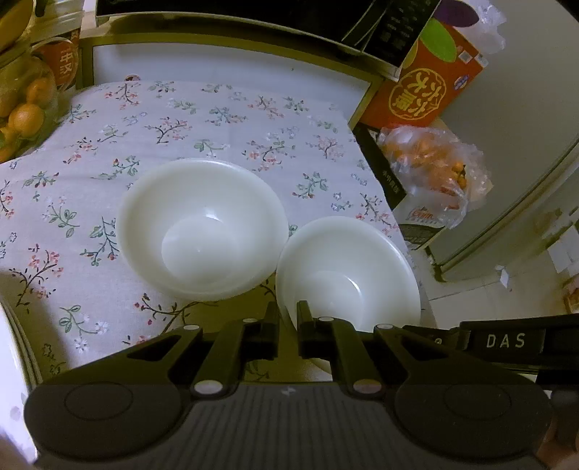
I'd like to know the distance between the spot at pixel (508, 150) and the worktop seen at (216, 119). about 65.6 centimetres
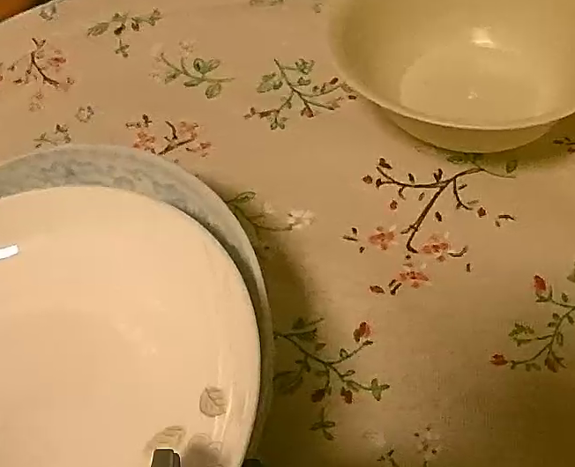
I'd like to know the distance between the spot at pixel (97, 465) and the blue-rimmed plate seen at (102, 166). about 9.4 centimetres
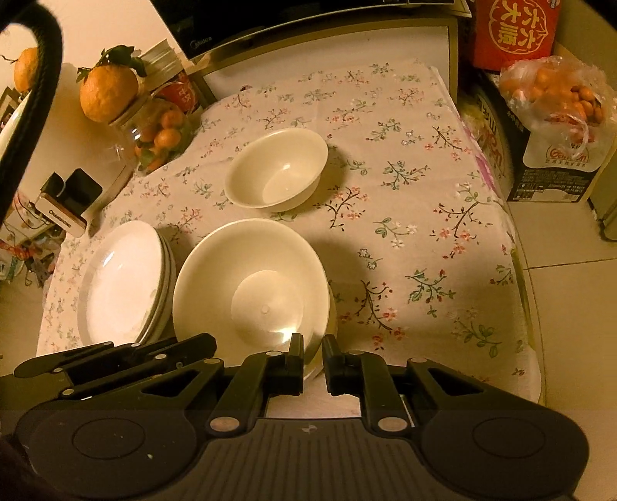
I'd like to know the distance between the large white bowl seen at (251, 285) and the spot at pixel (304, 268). about 4.8 centimetres
